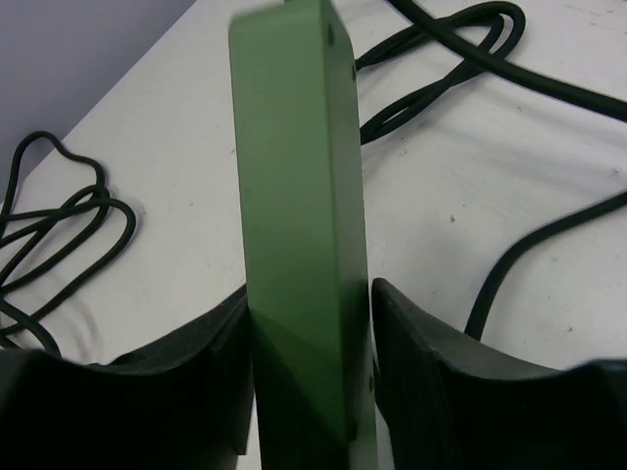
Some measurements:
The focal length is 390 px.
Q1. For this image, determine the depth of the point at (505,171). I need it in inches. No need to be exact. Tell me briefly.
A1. I'd estimate 8 inches.

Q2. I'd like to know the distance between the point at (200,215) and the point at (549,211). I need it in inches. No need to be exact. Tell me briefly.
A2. Best guess: 9 inches.

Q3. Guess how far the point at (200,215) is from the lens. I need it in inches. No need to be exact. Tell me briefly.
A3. Looks like 11 inches.

